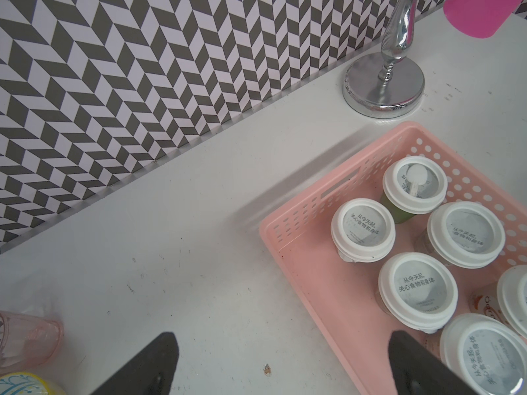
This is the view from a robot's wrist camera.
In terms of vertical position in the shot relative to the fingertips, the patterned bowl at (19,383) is further down.
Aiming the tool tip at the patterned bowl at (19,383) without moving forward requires 0.27 meters left and 0.17 meters down.
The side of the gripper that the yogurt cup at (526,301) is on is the right.
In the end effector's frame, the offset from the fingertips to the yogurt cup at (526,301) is 0.26 meters right, 0.09 meters down and 0.10 meters forward.
